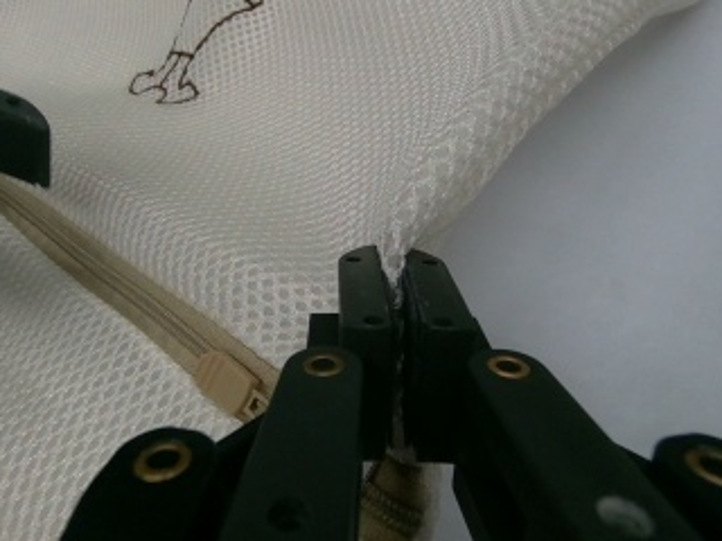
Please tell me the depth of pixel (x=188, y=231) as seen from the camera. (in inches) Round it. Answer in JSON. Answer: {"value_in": 6}
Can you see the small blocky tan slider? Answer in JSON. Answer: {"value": true}
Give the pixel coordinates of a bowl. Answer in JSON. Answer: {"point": null}
